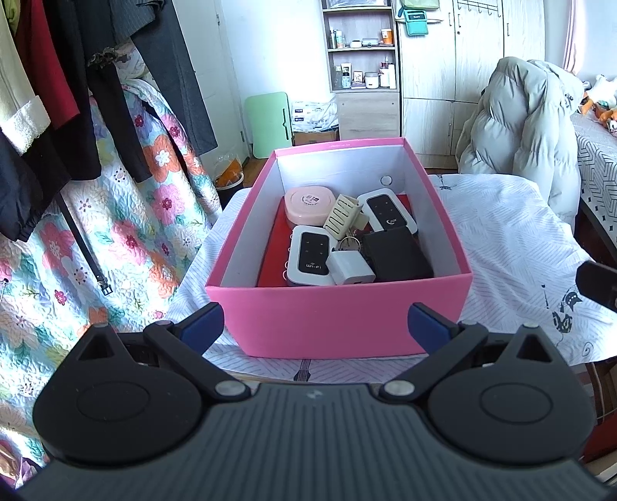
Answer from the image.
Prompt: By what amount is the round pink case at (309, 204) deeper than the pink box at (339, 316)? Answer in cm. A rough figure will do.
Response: 18 centimetres

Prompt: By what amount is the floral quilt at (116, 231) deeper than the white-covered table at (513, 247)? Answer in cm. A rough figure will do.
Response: 37 centimetres

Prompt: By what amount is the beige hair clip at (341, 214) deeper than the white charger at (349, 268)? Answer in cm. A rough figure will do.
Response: 6 centimetres

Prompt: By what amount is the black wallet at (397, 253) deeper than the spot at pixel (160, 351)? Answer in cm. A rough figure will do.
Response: 24 centimetres

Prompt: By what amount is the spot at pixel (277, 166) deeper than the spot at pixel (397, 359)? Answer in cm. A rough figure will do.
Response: 19 centimetres

